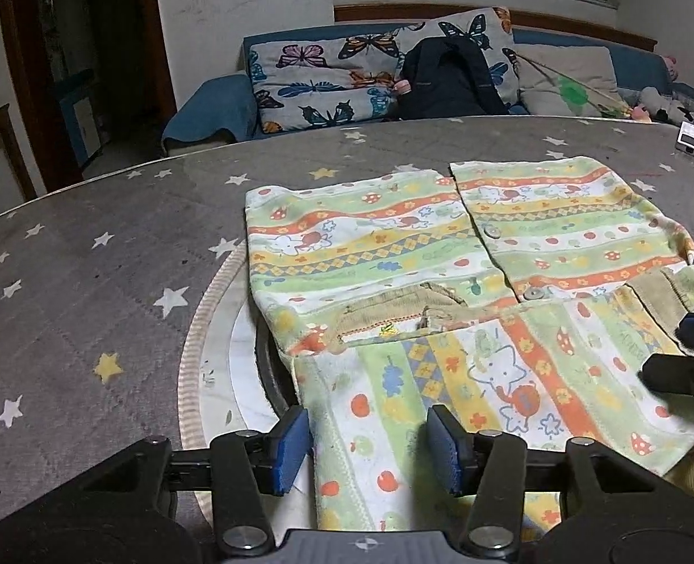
[request] Compare the point at (52, 49) with the point at (673, 278): which one is closer to the camera?
[reply] the point at (673, 278)
[request] So how far away from us is the point at (533, 461) in this picture? No need to be exact.
[reply] ~9 centimetres
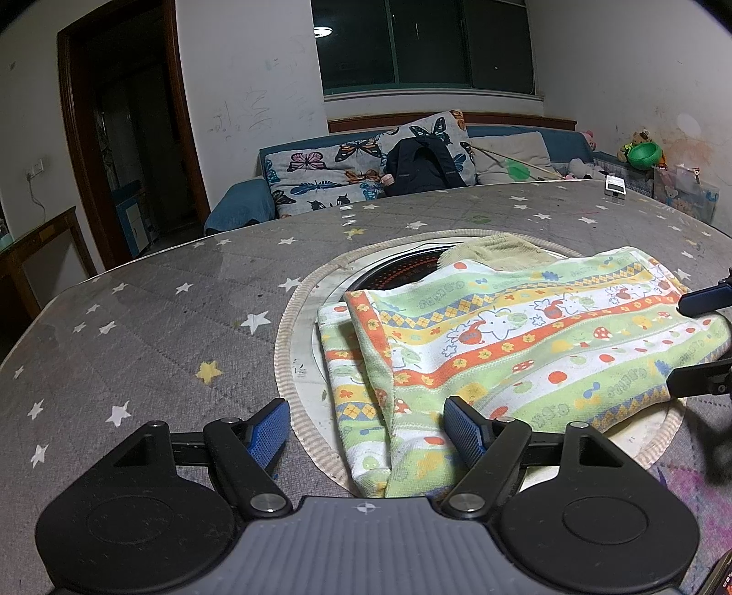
[request] Compare the point at (137, 154) with the point at (406, 161): which one is closer to the camera?
[reply] the point at (406, 161)
[request] So how far away from us is the point at (366, 313) in this picture? No need to be exact.
[reply] ~20 centimetres
